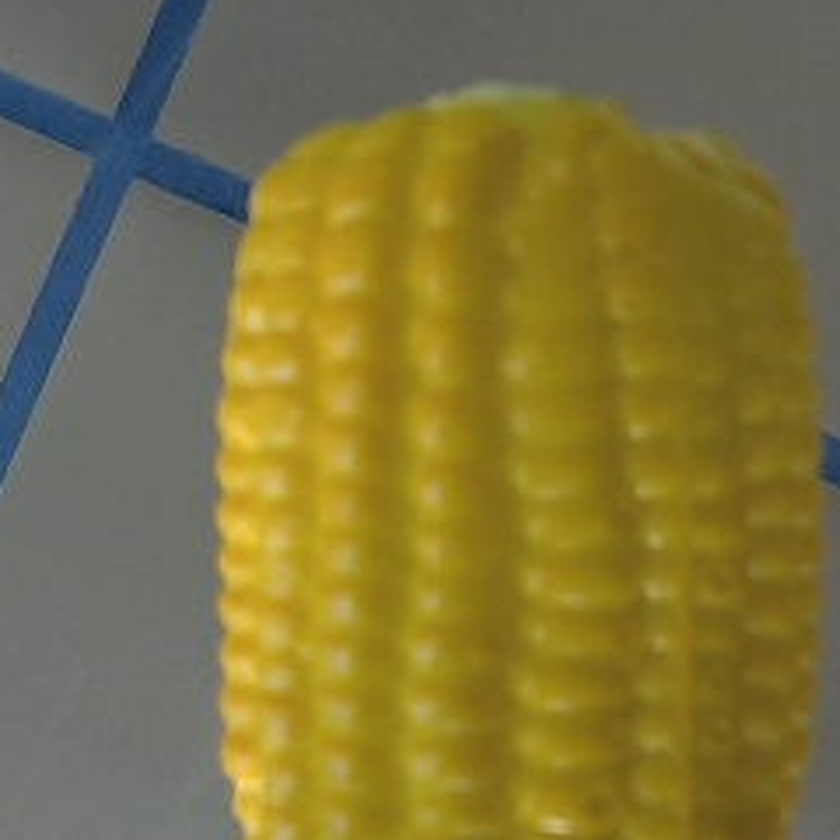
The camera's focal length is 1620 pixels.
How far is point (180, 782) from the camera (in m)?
0.375
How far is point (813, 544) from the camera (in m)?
0.136
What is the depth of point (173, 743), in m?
0.374
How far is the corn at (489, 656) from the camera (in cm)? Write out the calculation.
Physical size ≈ 5.0 cm
Opposite edges: (225, 656), (813, 656)
Size in the image = 813 - 225 = 588 px
Depth = focal length · physical size / size in the image = 1620 · 5.0 / 588 = 13.8 cm
